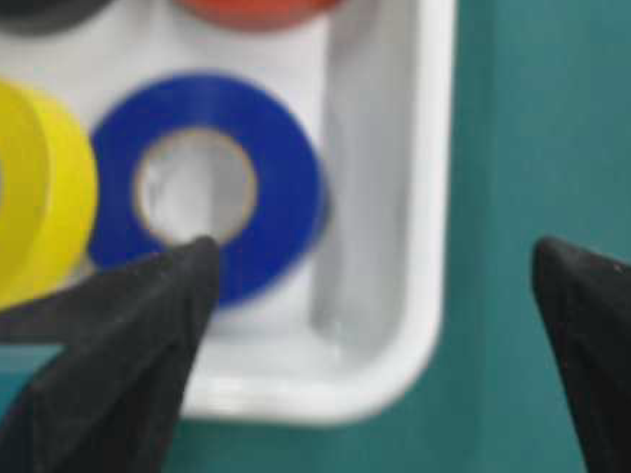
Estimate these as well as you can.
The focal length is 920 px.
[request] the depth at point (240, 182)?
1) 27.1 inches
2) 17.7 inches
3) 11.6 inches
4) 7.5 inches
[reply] 3
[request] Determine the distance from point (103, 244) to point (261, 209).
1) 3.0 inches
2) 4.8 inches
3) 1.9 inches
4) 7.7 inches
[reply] 3
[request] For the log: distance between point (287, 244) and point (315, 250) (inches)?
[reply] 0.7 inches
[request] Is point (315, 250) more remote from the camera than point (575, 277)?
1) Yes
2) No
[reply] 1
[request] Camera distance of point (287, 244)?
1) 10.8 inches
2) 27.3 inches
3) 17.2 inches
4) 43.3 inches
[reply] 1
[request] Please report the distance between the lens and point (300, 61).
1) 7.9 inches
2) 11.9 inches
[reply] 2
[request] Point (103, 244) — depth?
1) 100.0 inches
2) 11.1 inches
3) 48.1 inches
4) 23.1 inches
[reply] 2
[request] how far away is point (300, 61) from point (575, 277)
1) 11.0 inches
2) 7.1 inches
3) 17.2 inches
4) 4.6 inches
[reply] 2
